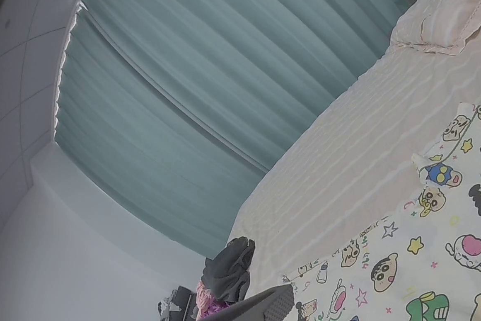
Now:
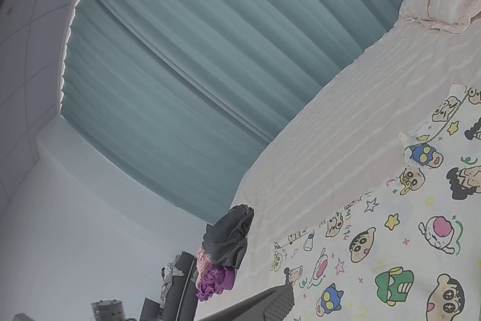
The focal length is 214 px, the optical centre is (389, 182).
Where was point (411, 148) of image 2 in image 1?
[426, 169]
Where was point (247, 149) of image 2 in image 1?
[244, 180]
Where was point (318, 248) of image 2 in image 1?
[334, 279]
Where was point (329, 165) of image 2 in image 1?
[336, 192]
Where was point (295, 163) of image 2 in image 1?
[296, 192]
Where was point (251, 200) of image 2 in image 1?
[251, 231]
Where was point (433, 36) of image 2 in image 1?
[429, 59]
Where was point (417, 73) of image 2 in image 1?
[418, 96]
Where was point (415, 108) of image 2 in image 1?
[422, 129]
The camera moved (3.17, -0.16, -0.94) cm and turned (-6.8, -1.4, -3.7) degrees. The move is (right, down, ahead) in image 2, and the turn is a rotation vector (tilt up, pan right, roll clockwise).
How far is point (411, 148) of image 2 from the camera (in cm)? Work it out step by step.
In image 1: (426, 169)
Lens distortion: small
Corrected for the turn = (426, 169) rotated by (6.8, 1.4, 3.7) degrees = (434, 146)
Shift in x = 434 − 411 = 23 px
Pixels from centre = 434 − 389 = 45 px
Depth = (focal length × move right − pixels from centre × move ahead) ÷ shift = (214 × 3.17 − 45 × (-0.94)) ÷ 23 = (678.38 − (-42.3)) ÷ 23 = 720.68 ÷ 23 = 31.3 cm
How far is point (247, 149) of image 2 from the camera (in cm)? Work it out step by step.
In image 1: (244, 180)
Lens distortion: too large to triangulate
Depth by eye ≈ 158.9 cm
